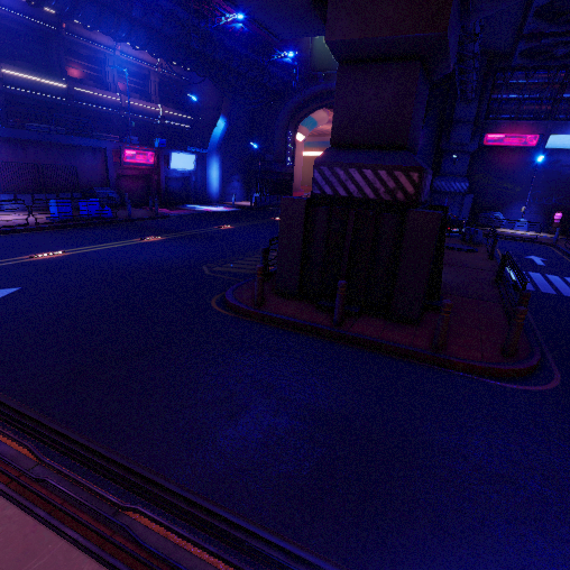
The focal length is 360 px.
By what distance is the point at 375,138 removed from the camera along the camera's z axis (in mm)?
9196

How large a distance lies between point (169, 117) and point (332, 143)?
35406mm

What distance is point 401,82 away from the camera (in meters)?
8.67

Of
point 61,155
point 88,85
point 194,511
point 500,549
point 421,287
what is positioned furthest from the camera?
point 88,85

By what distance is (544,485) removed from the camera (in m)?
4.36

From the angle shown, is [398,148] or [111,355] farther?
[398,148]

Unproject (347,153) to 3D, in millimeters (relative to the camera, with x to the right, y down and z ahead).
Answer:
(1597, -3347, 9398)

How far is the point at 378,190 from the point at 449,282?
5876 millimetres

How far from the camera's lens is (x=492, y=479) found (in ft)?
14.4

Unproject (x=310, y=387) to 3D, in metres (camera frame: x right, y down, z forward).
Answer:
(0.44, 1.80, 6.16)

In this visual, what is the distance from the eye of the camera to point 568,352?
8252mm

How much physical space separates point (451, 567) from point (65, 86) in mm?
36788

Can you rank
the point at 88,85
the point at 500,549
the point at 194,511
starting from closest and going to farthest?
the point at 194,511 → the point at 500,549 → the point at 88,85

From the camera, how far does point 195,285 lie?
11271mm

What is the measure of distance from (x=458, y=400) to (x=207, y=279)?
836cm

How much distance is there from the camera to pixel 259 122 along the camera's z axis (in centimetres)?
4065

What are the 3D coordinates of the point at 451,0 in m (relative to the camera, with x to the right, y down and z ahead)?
(3.39, -5.75, 7.60)

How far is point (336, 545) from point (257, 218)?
27.1m

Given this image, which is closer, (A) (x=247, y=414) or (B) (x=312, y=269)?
(A) (x=247, y=414)

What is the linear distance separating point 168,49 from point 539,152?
1200 inches

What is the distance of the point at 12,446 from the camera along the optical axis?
4.46m

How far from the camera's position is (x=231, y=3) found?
9866 millimetres

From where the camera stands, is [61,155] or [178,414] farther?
[61,155]
